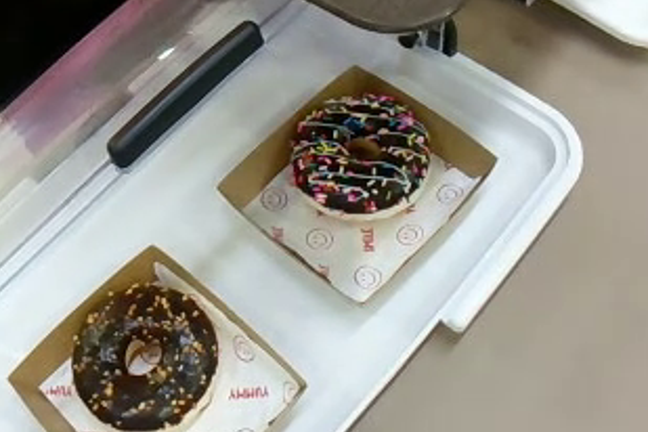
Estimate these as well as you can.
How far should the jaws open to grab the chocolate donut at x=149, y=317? 9.1 centimetres
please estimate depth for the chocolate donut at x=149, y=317 46.7 centimetres
